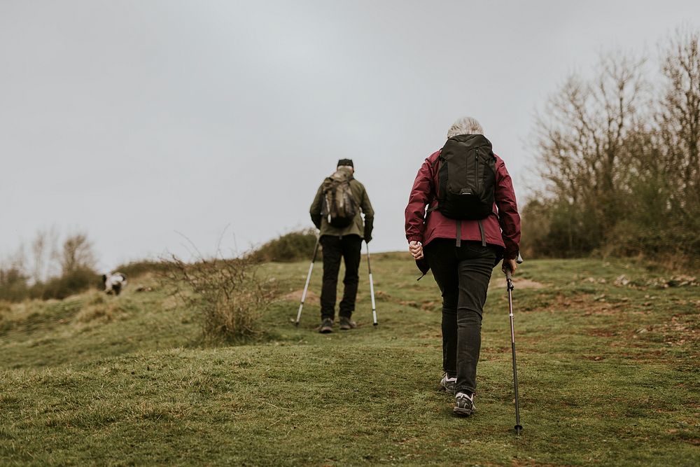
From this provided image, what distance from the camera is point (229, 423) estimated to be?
13.9 feet

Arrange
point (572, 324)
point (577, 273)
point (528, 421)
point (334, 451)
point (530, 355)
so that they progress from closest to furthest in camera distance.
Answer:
point (334, 451)
point (528, 421)
point (530, 355)
point (572, 324)
point (577, 273)

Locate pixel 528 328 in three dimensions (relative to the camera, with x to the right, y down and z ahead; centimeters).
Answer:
(267, 142, 941)

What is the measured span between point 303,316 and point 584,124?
20.3 m

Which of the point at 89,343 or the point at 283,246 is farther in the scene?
the point at 283,246

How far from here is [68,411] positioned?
450 centimetres

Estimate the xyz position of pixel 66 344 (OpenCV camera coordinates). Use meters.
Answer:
(-5.10, 1.99, 11.29)

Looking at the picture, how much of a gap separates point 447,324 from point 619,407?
140cm

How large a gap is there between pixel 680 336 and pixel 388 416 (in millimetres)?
4931

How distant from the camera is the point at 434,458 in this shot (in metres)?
3.63

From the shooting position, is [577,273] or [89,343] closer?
[89,343]

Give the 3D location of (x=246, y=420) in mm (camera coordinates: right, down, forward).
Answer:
(-716, 1287, 4324)

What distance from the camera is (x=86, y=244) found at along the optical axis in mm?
42344

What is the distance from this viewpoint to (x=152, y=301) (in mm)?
15219

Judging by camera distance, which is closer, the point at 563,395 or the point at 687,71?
the point at 563,395

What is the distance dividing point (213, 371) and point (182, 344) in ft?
11.9

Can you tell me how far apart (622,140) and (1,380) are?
24.4 meters

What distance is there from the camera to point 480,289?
4.66 metres

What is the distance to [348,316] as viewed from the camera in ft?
33.1

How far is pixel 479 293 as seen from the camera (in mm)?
4652

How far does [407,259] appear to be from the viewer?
24625 mm

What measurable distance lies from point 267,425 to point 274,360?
2014 mm

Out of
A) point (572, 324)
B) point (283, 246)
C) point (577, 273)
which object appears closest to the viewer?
point (572, 324)
